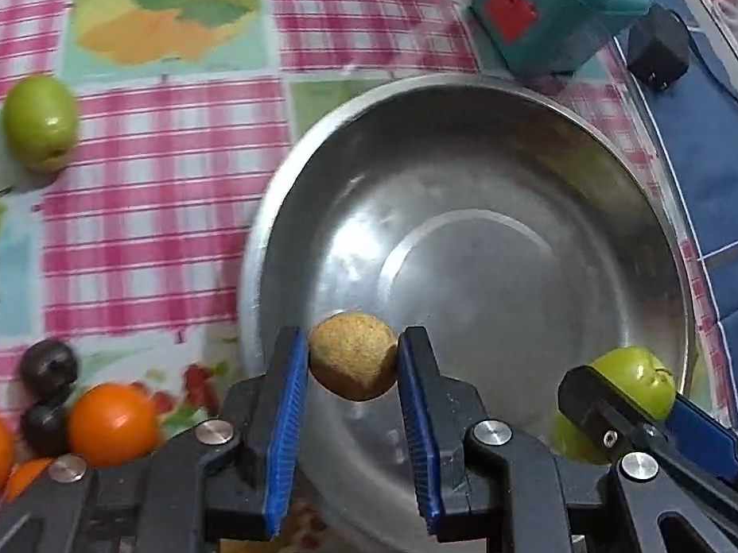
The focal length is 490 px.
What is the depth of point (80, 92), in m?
0.22
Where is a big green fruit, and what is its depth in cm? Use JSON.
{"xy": [40, 109], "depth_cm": 17.7}
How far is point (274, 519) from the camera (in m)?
0.07
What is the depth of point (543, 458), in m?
0.07
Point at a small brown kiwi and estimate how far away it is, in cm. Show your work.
Pixel: (353, 346)
Opposite edges: (352, 311), (352, 400)
Apparent span = 400 - 311 = 89 px
True span: about 2.3 cm
Depth = focal length * true span / apparent span = 490 * 2.3 / 89 = 12.7 cm
